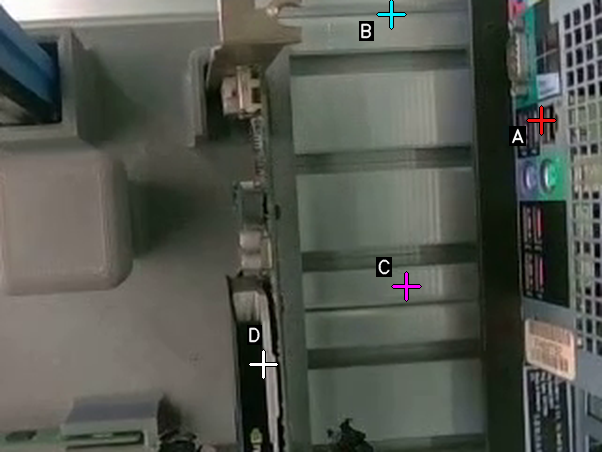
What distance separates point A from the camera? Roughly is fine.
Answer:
0.27 metres
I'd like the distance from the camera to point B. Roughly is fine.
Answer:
0.31 metres
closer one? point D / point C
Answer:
Point D
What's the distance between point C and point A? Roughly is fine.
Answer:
0.08 metres
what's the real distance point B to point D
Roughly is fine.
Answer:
0.16 metres
